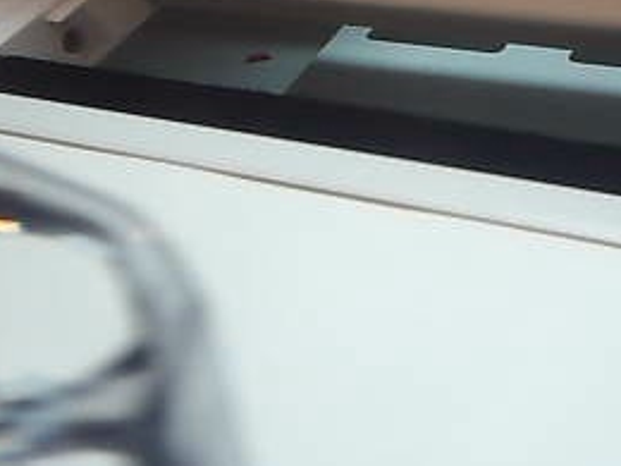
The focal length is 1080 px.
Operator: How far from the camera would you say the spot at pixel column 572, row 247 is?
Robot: Approximately 208 millimetres
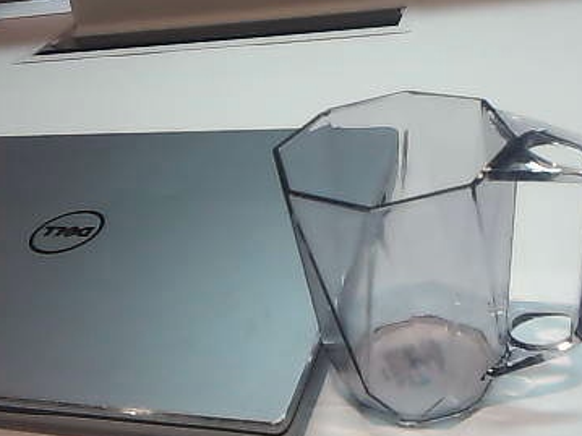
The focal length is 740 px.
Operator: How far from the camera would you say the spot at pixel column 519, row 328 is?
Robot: Approximately 301 millimetres
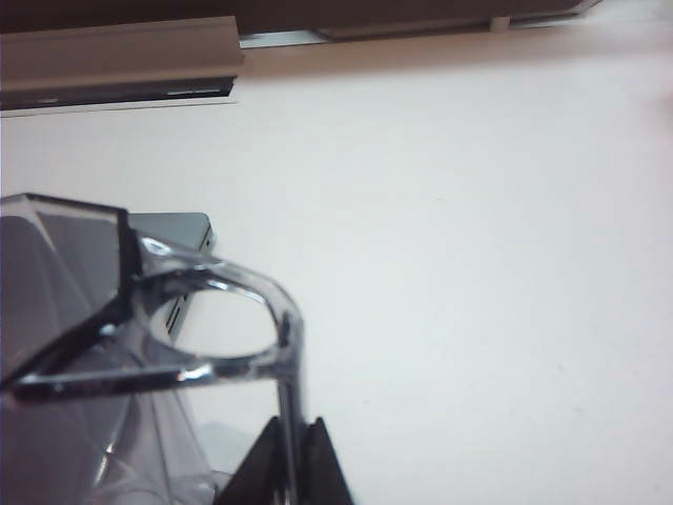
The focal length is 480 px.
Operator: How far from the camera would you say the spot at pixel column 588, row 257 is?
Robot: Approximately 306 millimetres
